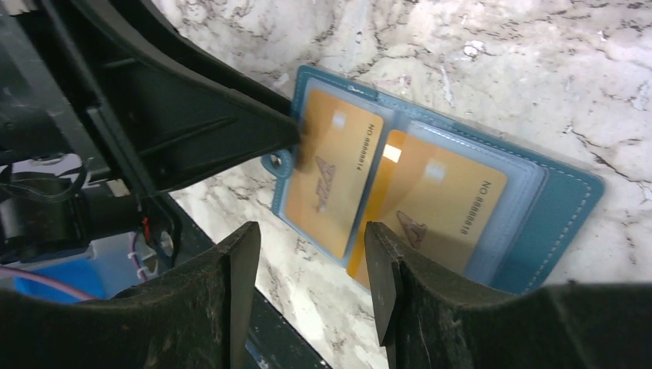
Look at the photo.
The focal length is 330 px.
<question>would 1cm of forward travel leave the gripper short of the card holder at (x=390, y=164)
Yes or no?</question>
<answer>Yes.</answer>
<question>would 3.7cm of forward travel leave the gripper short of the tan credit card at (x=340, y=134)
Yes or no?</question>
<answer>Yes.</answer>
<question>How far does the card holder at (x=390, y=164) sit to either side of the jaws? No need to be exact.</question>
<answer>The off-center distance of the card holder at (x=390, y=164) from the gripper centerline is 4cm to the right.</answer>
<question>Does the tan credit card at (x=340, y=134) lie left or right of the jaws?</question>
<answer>Measured against the claw, the tan credit card at (x=340, y=134) lies right.</answer>
